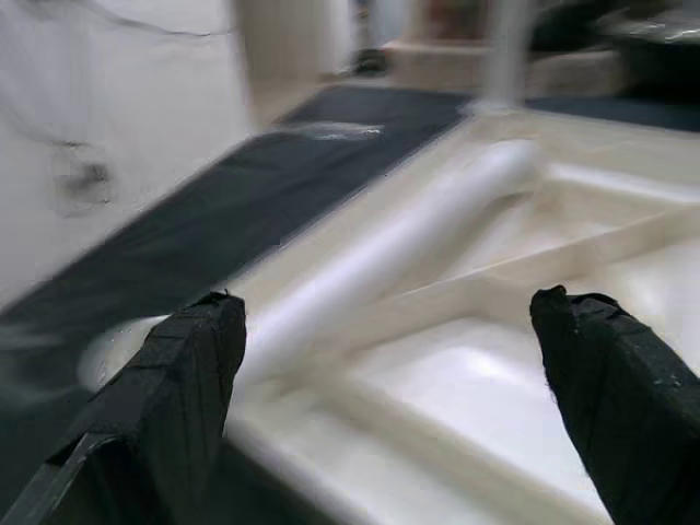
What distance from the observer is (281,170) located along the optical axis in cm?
49.9

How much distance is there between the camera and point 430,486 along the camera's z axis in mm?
188

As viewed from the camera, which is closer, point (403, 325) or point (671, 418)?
point (671, 418)

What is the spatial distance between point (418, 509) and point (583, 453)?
0.119 metres

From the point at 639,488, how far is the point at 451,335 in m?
0.182

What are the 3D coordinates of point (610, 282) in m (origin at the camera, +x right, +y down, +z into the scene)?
(0.151, 0.015, 0.266)

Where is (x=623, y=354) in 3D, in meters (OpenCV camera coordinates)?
(0.043, 0.016, 0.072)

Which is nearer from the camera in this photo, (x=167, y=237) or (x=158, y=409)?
(x=158, y=409)

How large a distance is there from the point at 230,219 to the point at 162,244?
64 millimetres

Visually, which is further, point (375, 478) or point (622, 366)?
point (375, 478)

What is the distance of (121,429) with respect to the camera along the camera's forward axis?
58mm

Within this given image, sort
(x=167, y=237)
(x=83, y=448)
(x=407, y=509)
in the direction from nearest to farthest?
(x=83, y=448) < (x=407, y=509) < (x=167, y=237)

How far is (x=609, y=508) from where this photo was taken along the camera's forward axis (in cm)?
7.6

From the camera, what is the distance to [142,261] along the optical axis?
1.211 feet

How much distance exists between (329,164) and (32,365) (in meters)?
0.333

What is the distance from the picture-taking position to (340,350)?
0.241m

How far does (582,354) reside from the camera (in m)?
0.083

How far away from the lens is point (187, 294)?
327 millimetres

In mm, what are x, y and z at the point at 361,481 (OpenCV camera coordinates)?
(1, 97, 191)

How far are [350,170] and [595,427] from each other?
0.425 m

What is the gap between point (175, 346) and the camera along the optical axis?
0.074 metres

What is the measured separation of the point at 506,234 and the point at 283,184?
9.77 inches

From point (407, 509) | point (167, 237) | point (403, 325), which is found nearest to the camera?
point (407, 509)
